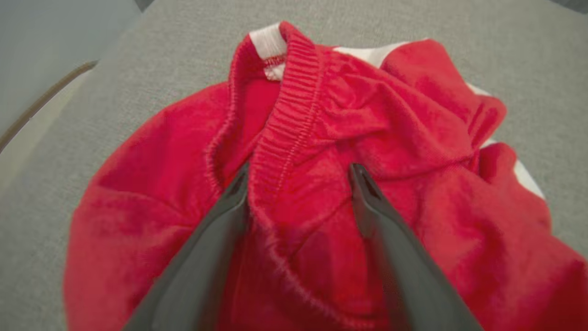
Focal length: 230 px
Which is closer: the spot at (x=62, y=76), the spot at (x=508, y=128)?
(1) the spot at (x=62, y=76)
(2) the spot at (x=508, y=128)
2
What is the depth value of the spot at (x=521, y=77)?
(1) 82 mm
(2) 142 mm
2
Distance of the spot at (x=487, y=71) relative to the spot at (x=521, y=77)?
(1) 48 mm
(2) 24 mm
2
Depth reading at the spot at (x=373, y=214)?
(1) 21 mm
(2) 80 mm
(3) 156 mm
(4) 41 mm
2
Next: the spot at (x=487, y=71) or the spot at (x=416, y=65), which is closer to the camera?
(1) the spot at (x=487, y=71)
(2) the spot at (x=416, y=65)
2
